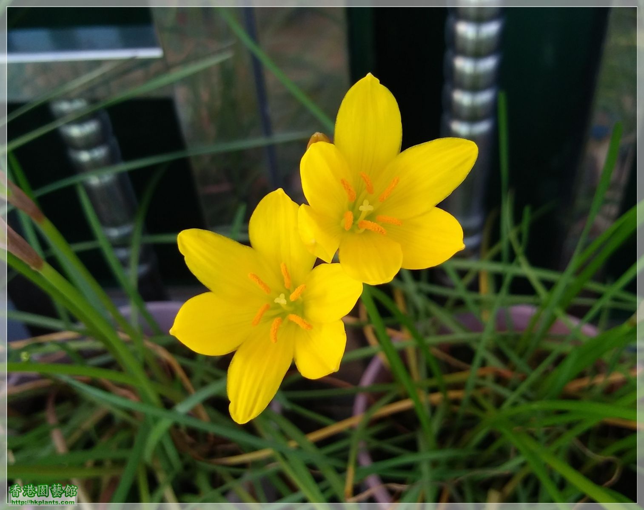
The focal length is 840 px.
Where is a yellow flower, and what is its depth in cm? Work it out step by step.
Location: (265, 305)
Edges: (263, 199), (265, 407)
Apparent size = √((265 - 263)² + (407 - 199)²) = 208 px
Actual size ≈ 4.3 cm
Distance from the camera = focal length · actual size / apparent size = 840 · 4.3 / 208 = 17.4 cm
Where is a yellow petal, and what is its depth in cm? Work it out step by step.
Location: (368, 126)
Edges: (368, 174), (369, 72)
Apparent size = √((369 - 368)² + (174 - 72)²) = 102 px
Actual size ≈ 2.0 cm
Distance from the camera = focal length · actual size / apparent size = 840 · 2.0 / 102 = 16.5 cm
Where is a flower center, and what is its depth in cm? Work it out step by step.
Location: (280, 304)
Edges: (277, 340), (279, 265)
Apparent size = √((279 - 277)² + (340 - 265)²) = 75 px
Actual size ≈ 1.6 cm
Distance from the camera = focal length · actual size / apparent size = 840 · 1.6 / 75 = 17.9 cm
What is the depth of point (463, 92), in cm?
27.2
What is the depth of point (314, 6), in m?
0.274
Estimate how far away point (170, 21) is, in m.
0.270
